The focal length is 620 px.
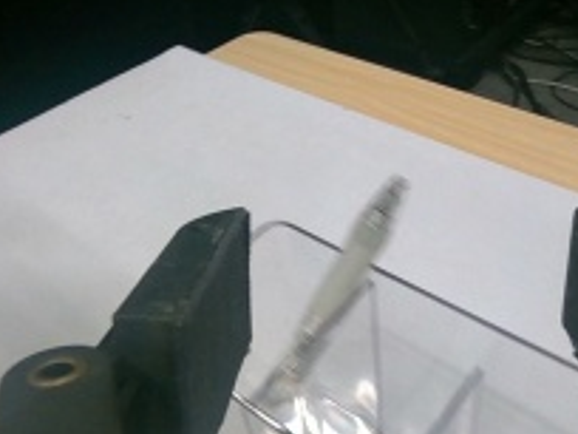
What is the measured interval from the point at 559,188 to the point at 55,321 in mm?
296

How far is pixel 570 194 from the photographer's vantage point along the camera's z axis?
352 mm

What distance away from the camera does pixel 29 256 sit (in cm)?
38.3

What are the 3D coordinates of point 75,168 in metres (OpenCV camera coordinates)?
(-0.149, -0.034, 0.451)

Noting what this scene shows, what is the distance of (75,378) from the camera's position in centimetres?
6.8

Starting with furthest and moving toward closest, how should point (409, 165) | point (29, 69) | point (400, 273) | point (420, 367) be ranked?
point (29, 69) > point (409, 165) > point (400, 273) > point (420, 367)

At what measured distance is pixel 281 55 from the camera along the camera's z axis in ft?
1.866

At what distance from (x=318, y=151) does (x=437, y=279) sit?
0.145 m

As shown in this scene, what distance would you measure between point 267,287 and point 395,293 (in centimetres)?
5.0

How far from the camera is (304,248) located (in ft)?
0.673

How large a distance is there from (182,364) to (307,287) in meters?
0.137

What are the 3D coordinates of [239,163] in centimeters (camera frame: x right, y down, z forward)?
(-3.3, -3.7, 43.0)

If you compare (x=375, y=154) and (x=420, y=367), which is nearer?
(x=420, y=367)

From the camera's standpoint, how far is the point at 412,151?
0.410m

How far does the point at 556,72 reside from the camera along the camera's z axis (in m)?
1.639

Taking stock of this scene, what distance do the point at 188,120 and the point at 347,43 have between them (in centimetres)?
131.8

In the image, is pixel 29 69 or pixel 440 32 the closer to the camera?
pixel 29 69

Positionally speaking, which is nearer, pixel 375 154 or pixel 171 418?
pixel 171 418

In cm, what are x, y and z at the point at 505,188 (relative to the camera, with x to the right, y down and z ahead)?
(13.4, -1.7, 36.6)

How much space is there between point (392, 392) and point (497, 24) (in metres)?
1.645

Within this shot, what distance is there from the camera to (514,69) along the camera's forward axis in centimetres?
166.4

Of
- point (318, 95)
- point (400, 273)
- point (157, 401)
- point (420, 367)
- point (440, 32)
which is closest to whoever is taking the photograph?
point (157, 401)

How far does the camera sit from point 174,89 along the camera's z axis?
523 mm
